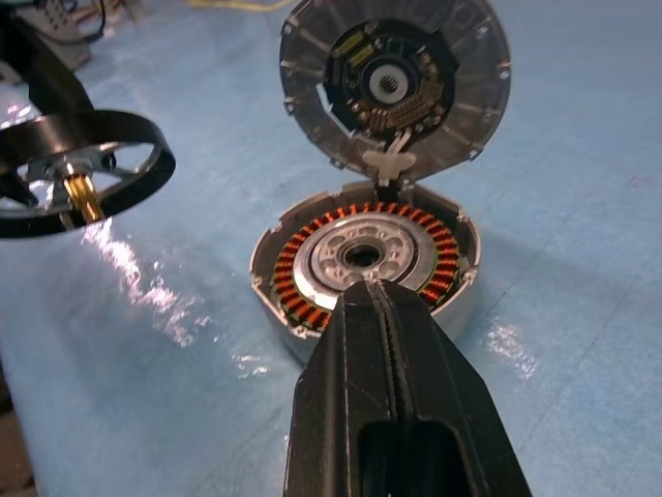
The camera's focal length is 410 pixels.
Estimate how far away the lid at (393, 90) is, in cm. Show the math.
Physical size: about 9.4 cm
Edges: (283, 90), (508, 90)
Apparent size = 508 - 283 = 225 px
Distance = focal length * physical size / apparent size = 410 * 9.4 / 225 = 17.1 cm
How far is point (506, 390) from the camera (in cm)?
15.2
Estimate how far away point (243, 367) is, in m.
0.185
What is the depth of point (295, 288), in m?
0.174
